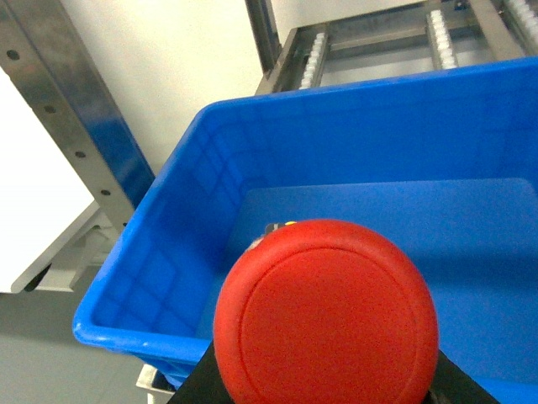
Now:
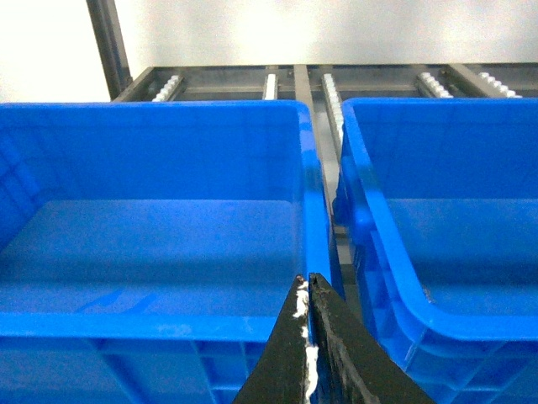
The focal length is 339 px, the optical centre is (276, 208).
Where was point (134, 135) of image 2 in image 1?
[347, 120]
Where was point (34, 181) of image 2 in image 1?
[239, 173]
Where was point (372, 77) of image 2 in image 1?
out of view
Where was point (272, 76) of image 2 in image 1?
[437, 12]
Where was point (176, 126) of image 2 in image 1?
[399, 104]
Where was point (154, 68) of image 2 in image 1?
[298, 29]
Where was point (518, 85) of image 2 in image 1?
out of view
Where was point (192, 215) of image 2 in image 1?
[405, 199]
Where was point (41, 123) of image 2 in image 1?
[252, 117]
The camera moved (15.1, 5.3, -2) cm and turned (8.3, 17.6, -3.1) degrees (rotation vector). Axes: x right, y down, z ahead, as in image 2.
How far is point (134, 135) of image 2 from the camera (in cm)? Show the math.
Same point in image 1: (347, 120)
Lens distortion: small
With the camera's turn undone = (347, 120) rotated by (-8.3, -17.6, 3.1) degrees = (244, 173)
Shift in x = 244 − 134 = 110 px
Pixels from centre = 244 − 276 = -32 px
Depth = (focal length × move right − pixels from centre × move ahead) ÷ shift = (339 × 15.1 − (-32) × (-2)) ÷ 110 = (5118.9 − 64) ÷ 110 = 5054.9 ÷ 110 = 46.0 cm
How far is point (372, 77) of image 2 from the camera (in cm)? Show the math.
Same point in image 1: out of view, so can't triangulate
Depth ≈ 103.6 cm
